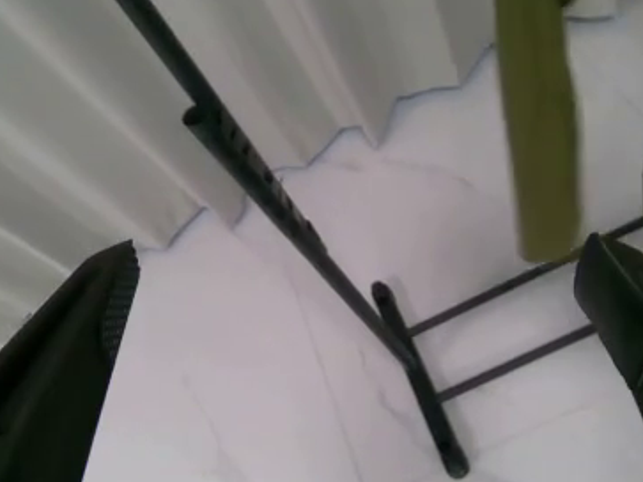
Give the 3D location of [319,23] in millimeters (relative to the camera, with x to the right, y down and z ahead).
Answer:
(-4, -421, 1136)

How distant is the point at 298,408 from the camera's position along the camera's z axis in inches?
44.76

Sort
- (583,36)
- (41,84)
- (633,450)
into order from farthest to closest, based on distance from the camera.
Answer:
(583,36)
(41,84)
(633,450)

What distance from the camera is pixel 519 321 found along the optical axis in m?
1.058

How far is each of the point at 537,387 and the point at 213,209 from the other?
81.4 cm

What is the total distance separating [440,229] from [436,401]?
0.377 metres

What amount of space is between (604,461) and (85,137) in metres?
1.140

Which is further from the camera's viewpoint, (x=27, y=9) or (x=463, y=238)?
(x=463, y=238)

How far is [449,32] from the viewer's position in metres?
1.248

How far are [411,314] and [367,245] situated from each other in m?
0.200

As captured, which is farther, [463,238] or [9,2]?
[463,238]

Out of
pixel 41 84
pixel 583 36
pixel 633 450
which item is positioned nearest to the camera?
pixel 633 450

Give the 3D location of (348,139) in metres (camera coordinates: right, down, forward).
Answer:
(0.065, -0.251, 1.440)

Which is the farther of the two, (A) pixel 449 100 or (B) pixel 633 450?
(A) pixel 449 100

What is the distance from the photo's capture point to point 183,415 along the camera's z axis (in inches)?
48.44

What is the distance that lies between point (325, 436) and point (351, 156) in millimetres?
669

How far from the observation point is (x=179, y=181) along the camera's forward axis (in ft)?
4.256

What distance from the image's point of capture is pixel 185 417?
122.6 centimetres

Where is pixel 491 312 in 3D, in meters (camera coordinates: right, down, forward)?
(0.322, 0.138, 1.087)

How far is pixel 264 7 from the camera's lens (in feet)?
3.710

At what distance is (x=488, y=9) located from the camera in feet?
4.216

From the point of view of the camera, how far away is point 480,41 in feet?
4.351

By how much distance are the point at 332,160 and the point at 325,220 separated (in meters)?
0.176
